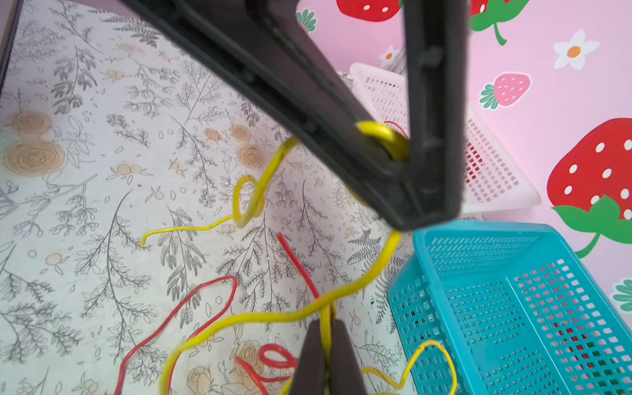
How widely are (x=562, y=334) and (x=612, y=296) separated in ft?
0.424

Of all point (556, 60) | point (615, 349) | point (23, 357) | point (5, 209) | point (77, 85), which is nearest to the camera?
point (23, 357)

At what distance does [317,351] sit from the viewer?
8.0 centimetres

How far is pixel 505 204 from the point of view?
39.8 centimetres

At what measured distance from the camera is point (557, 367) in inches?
16.10

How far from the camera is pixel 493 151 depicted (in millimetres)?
543

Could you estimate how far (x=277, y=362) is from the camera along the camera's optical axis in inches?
10.08

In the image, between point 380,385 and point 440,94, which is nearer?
point 440,94

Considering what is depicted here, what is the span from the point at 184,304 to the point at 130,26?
1.254ft

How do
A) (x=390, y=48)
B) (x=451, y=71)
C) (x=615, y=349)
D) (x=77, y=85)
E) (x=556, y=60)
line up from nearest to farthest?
(x=451, y=71) < (x=77, y=85) < (x=615, y=349) < (x=556, y=60) < (x=390, y=48)

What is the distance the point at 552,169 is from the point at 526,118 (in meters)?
0.107

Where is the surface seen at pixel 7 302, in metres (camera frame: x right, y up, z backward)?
(-0.213, -0.068, -0.204)

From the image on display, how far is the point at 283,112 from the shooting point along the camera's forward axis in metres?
0.054

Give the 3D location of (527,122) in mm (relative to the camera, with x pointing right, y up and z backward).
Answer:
(424, 140, -522)

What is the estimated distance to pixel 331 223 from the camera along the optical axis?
1.215 ft

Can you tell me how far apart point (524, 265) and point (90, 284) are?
57.9 centimetres

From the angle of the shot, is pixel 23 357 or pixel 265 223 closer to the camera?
pixel 23 357

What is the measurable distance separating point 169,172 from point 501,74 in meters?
0.646

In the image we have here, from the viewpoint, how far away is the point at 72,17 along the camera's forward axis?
35.6 cm

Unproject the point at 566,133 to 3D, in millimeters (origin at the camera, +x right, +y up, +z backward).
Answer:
(458, 109, -474)

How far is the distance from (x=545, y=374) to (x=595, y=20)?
54.4 centimetres

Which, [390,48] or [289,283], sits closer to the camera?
[289,283]

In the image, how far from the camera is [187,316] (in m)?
0.245
